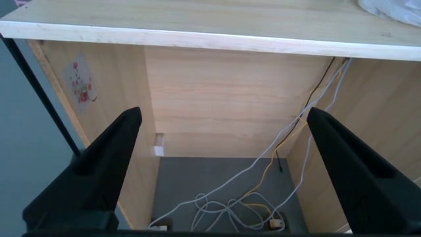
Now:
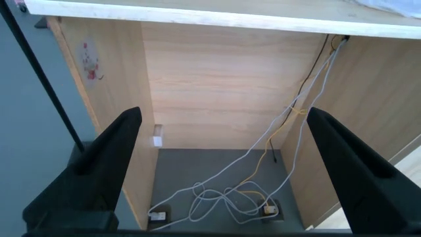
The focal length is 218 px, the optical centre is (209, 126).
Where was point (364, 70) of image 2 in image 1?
[381, 82]
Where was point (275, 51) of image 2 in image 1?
[283, 59]
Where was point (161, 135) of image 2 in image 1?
[163, 143]
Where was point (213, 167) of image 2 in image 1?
[217, 177]
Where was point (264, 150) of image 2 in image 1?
[270, 160]
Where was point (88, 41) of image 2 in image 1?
[79, 60]
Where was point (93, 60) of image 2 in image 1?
[85, 80]
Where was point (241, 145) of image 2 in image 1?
[245, 153]
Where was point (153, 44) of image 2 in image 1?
[154, 52]
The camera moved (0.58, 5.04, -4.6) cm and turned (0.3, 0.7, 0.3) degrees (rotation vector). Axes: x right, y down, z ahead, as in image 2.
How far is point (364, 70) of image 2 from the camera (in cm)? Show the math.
Same point in image 1: (381, 82)
Lens distortion: small
Without the rotation = (381, 82) rotated by (-0.3, -0.7, -0.3) degrees = (376, 83)
Parallax in y = 83 - 70 = 13 px
Pixels from centre = 83 - 126 = -43 px
Depth = (focal length * move down - pixels from centre * move ahead) / parallax = (218 * 5.04 - (-43) * (-4.6)) / 13 = (1098.72 - 197.8) / 13 = 900.92 / 13 = 69.3 cm
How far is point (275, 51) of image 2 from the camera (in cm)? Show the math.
Same point in image 1: (283, 59)
Lens distortion: small
Without the rotation = (283, 59) rotated by (-0.3, -0.7, -0.3) degrees = (280, 60)
Parallax in y = 60 - 51 = 9 px, too small to triangulate
Depth ~ 83.4 cm
